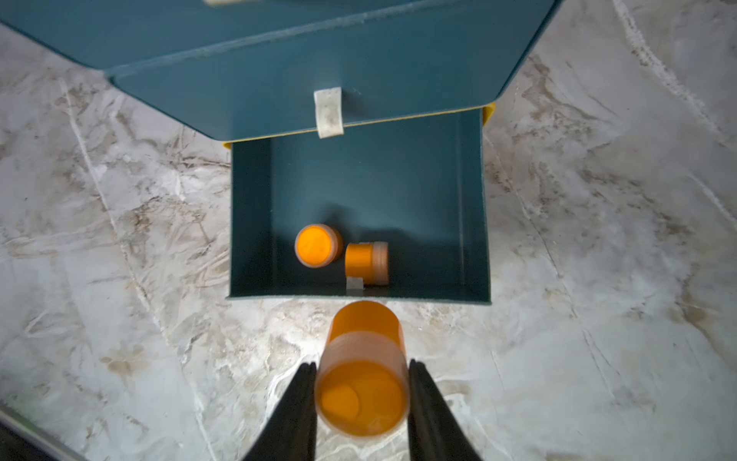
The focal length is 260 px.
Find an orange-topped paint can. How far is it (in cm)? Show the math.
Pixel: (362, 381)
Opposite edges: (318, 368), (407, 368)
Apparent size = 407 − 318 = 89 px
Physical size ≈ 2.8 cm
Distance from the camera = focal length × physical size / apparent size = 260 × 2.8 / 89 = 8.2 cm
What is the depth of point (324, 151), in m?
0.25
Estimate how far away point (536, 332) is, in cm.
21.0
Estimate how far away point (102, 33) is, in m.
0.09
